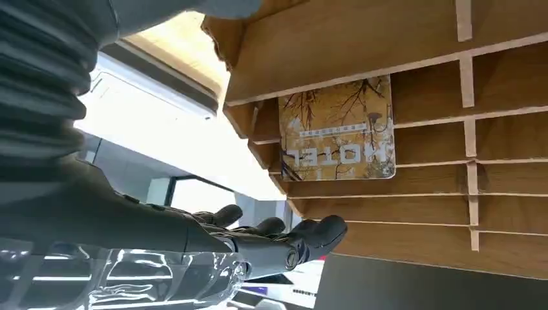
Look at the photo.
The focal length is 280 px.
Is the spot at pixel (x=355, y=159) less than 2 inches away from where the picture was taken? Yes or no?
no
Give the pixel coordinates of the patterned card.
(x=336, y=129)
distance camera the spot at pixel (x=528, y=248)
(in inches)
5.8 inches
